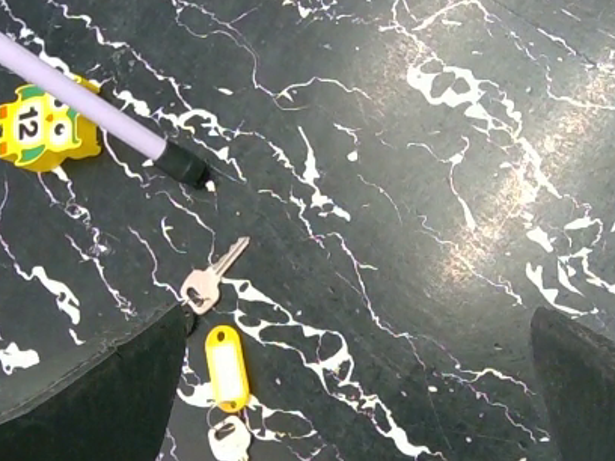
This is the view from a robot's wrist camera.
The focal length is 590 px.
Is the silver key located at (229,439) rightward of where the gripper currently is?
no
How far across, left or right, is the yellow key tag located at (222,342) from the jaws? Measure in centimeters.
left: 7.9
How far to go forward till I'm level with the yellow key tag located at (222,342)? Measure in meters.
0.092
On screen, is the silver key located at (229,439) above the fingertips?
no
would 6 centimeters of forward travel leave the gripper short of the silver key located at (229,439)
no
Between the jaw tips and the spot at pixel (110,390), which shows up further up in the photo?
the jaw tips
